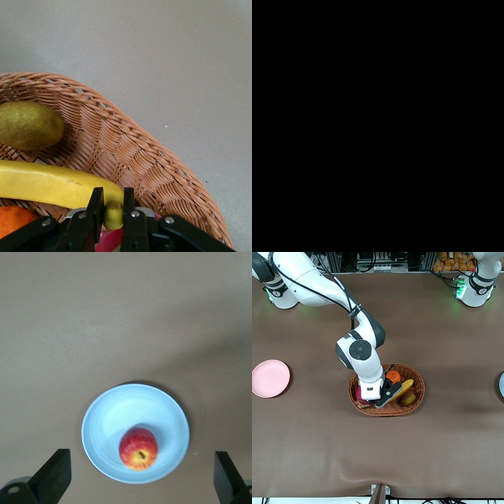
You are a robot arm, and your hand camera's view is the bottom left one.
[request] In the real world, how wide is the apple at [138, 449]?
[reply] 0.070 m
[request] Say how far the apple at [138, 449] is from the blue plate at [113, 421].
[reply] My estimate is 0.083 m.
